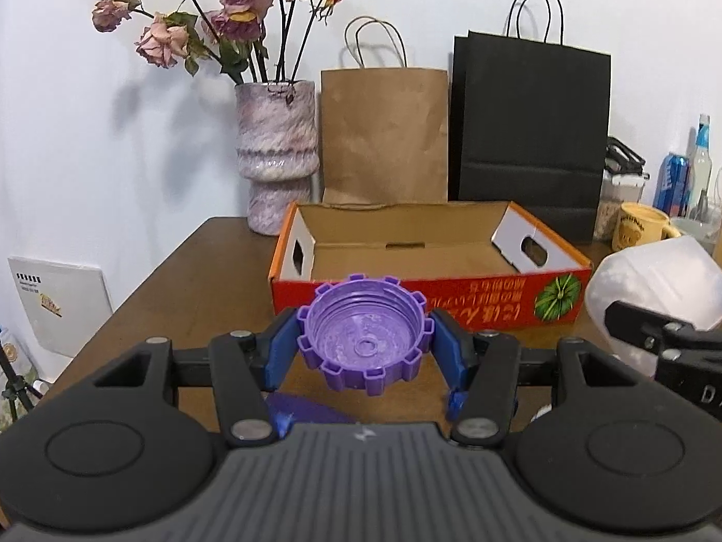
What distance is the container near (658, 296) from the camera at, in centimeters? 13.9 centimeters.
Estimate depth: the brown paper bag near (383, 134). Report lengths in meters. 0.596 meters.
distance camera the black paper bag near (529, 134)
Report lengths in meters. 0.543 meters.
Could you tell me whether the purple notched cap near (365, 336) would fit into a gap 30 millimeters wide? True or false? False.
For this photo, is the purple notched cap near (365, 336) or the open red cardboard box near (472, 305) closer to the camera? The purple notched cap.
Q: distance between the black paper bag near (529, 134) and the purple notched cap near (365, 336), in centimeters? 50.0 centimeters.
